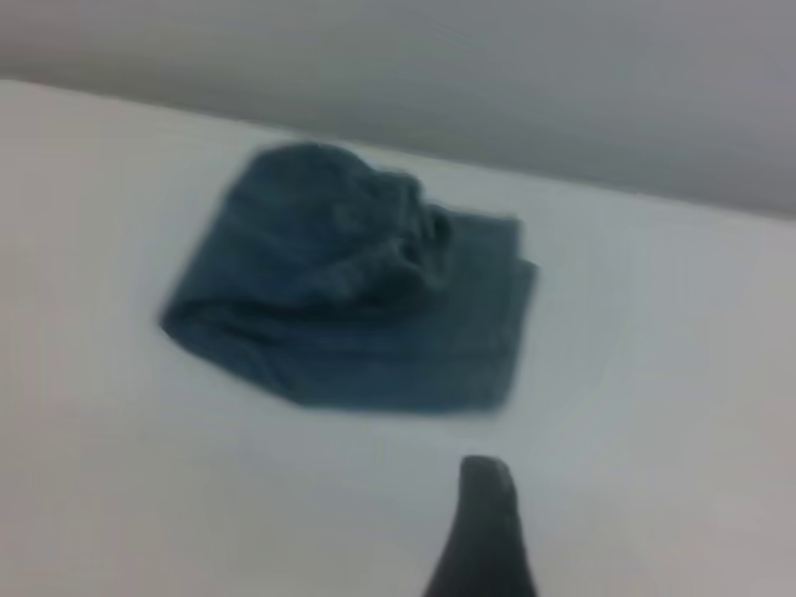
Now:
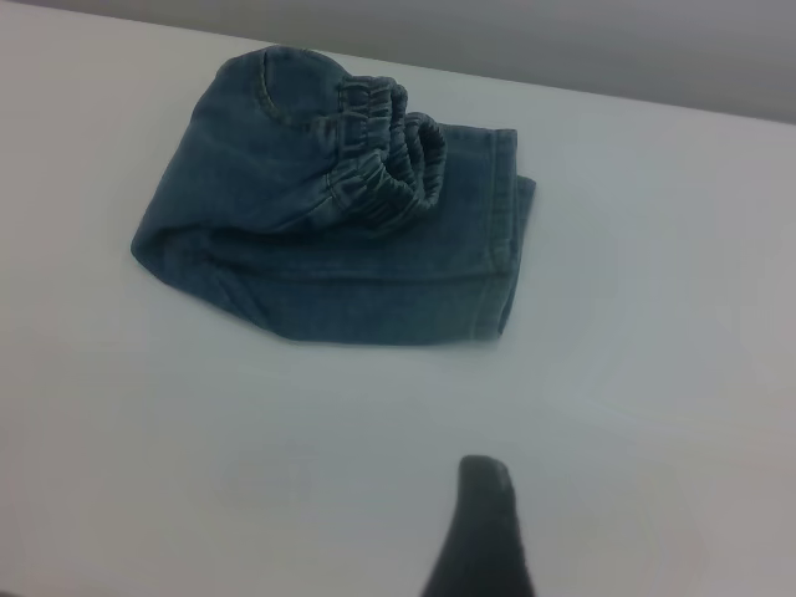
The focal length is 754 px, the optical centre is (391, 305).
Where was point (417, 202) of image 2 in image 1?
[427, 283]
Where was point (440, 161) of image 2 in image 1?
[451, 246]
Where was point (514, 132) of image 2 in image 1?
[521, 222]
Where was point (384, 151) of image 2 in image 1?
[399, 237]
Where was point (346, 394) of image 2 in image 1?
[356, 462]
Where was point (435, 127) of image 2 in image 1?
[448, 217]
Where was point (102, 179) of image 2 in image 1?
[134, 254]
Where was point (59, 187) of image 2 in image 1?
[94, 260]
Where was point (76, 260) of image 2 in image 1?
[107, 329]
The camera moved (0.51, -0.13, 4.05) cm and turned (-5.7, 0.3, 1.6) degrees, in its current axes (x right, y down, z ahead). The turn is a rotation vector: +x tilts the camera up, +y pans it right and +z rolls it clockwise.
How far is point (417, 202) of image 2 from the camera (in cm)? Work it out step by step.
Same point in image 1: (427, 283)
Lens distortion: small
Without the rotation = (427, 283) rotated by (5.7, -0.3, -1.6) degrees = (422, 207)
Parallax in x = 422 - 417 = 5 px, too small to triangulate
Depth ≈ 58.0 cm
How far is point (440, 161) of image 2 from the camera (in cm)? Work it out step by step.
Same point in image 1: (451, 246)
Lens distortion: small
Without the rotation = (451, 246) rotated by (5.7, -0.3, -1.6) degrees = (445, 168)
Parallax in y = 168 - 161 = 7 px, too small to triangulate
Depth ≈ 63.0 cm
